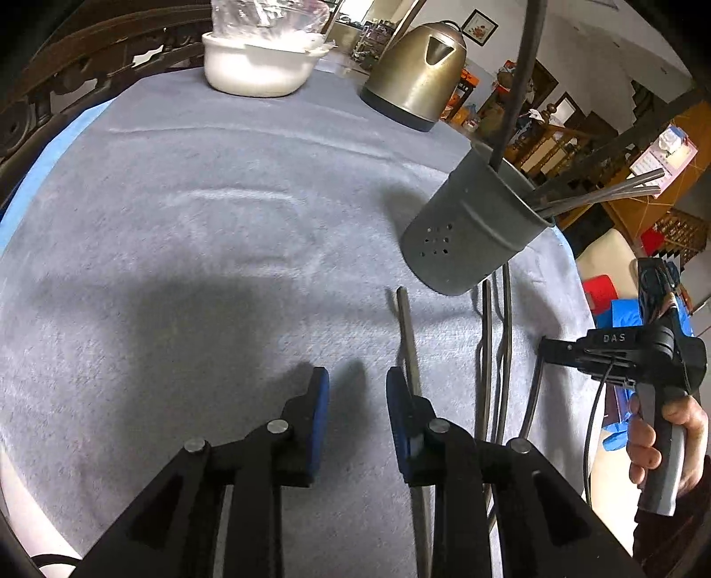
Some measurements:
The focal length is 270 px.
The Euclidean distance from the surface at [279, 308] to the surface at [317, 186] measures 12.1 cm.
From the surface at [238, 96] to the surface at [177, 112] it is 9.2 cm.
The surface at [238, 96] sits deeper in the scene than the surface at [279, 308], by 10.3 cm.
